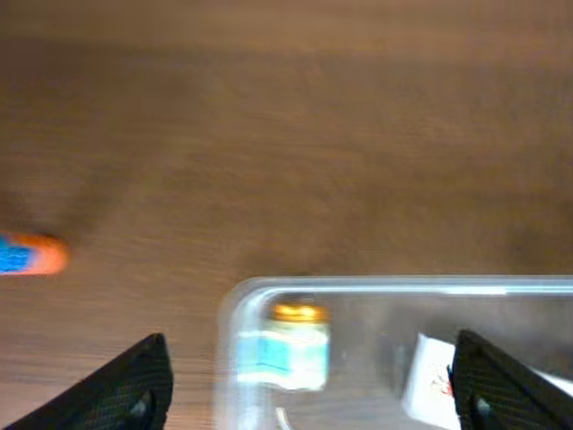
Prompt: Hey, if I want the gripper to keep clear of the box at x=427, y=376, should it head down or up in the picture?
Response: Up.

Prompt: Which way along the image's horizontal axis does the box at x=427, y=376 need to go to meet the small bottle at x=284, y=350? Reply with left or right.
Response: Left.

